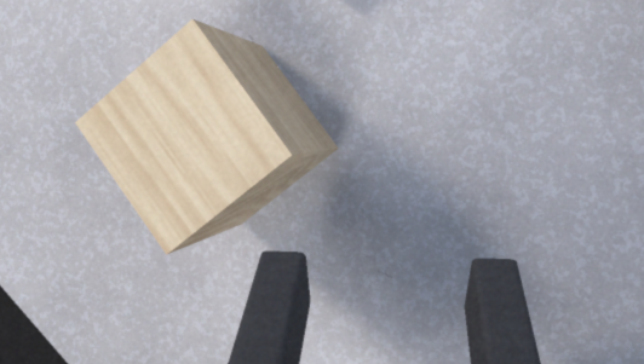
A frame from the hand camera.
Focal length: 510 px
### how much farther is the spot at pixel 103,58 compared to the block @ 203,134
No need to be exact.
45 millimeters

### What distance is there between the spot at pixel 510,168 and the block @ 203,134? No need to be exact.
71 millimeters

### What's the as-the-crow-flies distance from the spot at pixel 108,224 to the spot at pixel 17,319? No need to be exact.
387 millimeters

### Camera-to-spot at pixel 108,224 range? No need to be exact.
155 millimeters

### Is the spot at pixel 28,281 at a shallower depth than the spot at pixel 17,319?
yes

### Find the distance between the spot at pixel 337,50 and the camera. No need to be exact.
130 millimeters

